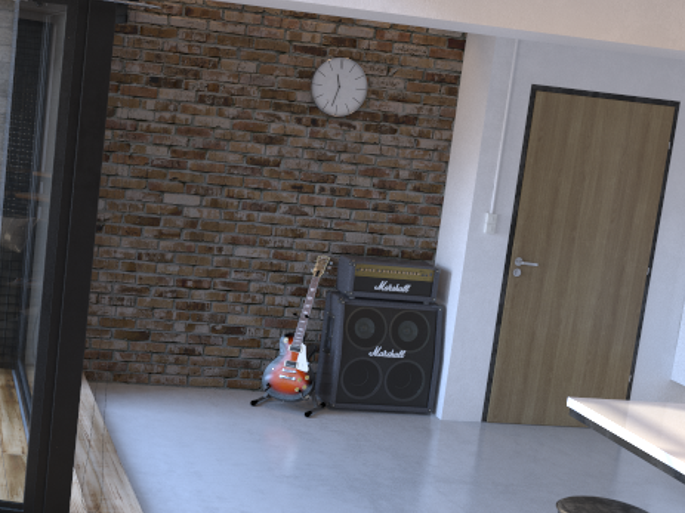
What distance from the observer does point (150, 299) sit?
810 cm

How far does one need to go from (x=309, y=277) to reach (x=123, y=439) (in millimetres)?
1935

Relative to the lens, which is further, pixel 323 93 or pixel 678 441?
pixel 323 93

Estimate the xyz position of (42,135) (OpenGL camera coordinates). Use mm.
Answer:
(-1114, 451, -4817)

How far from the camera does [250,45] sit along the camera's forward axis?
8.03 meters

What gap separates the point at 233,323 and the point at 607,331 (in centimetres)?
239

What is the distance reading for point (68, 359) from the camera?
192 inches

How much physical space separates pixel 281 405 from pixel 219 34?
90.8 inches

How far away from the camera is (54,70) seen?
4789 millimetres

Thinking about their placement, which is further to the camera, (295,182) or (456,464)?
(295,182)

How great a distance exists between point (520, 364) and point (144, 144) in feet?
8.96

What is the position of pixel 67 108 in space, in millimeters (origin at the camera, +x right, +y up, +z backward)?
(-1013, 545, -4790)

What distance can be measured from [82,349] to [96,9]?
126cm

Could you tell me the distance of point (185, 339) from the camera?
8.21 m

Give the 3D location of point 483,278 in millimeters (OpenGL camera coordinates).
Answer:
(864, -140, -8219)

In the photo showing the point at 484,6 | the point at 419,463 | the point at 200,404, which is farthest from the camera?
the point at 200,404

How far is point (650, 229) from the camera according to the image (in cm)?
849

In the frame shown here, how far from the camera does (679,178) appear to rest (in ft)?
27.9

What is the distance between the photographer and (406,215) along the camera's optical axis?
27.9 feet

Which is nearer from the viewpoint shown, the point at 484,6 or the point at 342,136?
the point at 484,6

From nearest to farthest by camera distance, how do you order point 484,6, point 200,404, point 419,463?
1. point 484,6
2. point 419,463
3. point 200,404

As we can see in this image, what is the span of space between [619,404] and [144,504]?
7.23 ft

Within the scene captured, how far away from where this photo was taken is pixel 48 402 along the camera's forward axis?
16.1ft
